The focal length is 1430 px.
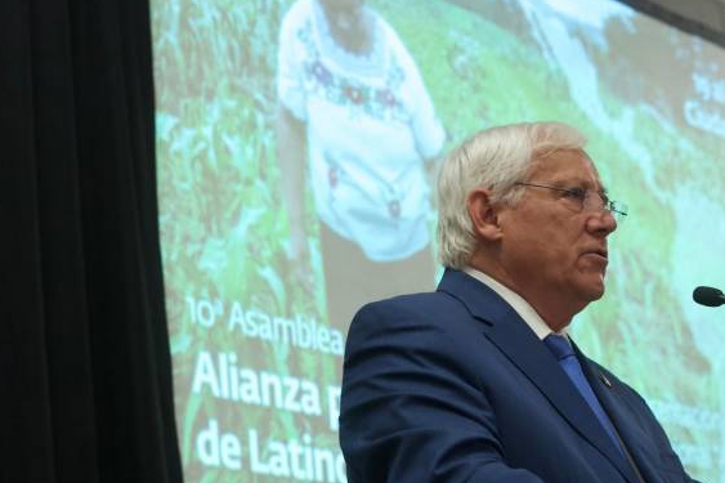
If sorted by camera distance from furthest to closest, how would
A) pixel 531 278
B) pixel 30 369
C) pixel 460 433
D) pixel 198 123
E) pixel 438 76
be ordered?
pixel 438 76 > pixel 198 123 > pixel 30 369 > pixel 531 278 > pixel 460 433

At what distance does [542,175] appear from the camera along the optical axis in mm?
2145

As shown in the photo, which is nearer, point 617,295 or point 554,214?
point 554,214

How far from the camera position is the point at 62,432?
3.14 meters

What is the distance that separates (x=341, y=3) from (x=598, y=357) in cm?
137

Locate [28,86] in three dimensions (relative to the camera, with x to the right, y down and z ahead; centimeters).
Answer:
(-76, -35, 328)

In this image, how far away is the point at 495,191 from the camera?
2.14 metres

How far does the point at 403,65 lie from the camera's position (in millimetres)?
4270

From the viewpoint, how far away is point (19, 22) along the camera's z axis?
3341 mm

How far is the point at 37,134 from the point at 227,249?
0.56 meters

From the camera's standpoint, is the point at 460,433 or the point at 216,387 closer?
the point at 460,433

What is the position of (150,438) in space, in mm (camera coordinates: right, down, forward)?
(-478, 443, 3227)

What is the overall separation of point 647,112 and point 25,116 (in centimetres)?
273

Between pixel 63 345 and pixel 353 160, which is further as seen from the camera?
pixel 353 160

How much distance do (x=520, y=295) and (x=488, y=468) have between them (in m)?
0.52

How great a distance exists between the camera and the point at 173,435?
3.31m

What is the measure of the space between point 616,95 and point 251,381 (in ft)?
7.15

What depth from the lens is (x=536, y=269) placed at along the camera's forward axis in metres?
2.07

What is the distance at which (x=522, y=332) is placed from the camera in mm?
1946

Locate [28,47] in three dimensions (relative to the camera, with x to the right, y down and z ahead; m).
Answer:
(-0.77, -0.45, 3.34)

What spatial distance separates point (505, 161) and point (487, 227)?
111 mm

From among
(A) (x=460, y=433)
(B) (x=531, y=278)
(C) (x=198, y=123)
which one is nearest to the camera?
(A) (x=460, y=433)

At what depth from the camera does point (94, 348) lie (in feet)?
10.9
